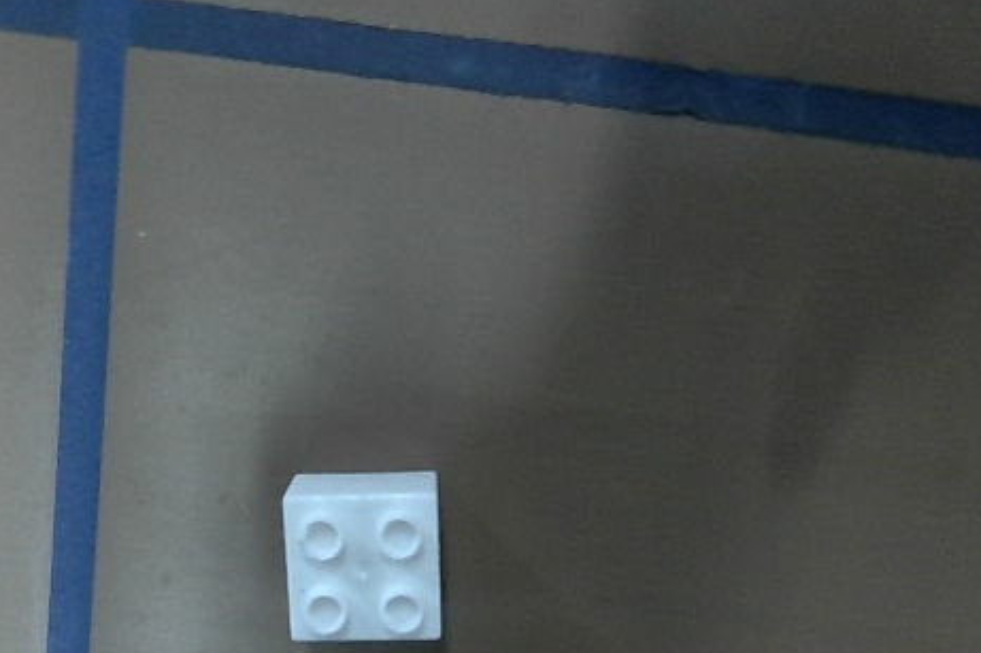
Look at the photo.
How wide does the hand have to open to take the block seen at (362, 539) in millimetres? Leave out the unit.
30
What distance is the block seen at (362, 539) from the camera at in millimetres? Leave out the unit.
188
